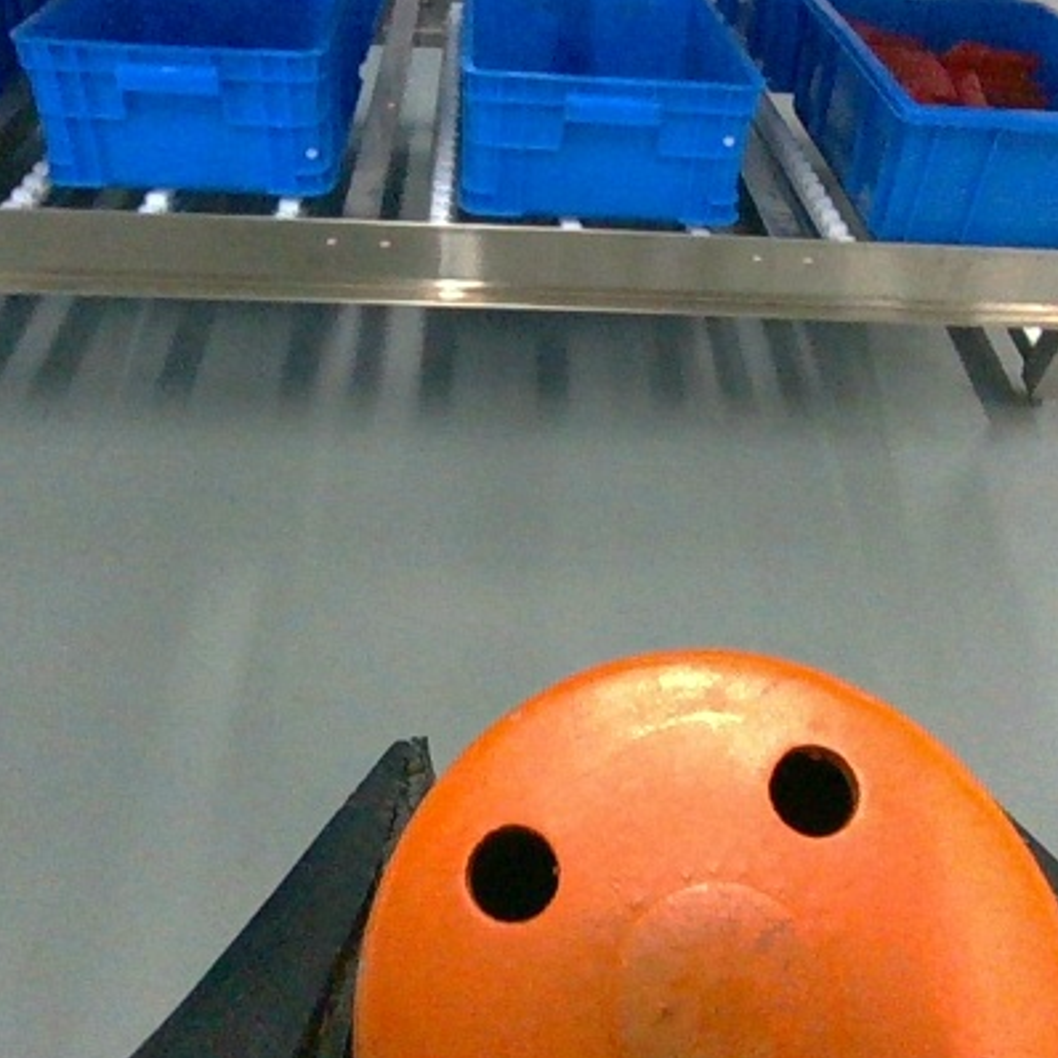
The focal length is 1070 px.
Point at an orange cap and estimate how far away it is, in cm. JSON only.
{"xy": [727, 886], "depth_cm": 6.6}
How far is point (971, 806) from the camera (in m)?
0.070
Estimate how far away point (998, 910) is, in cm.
6.6
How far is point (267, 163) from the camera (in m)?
1.197
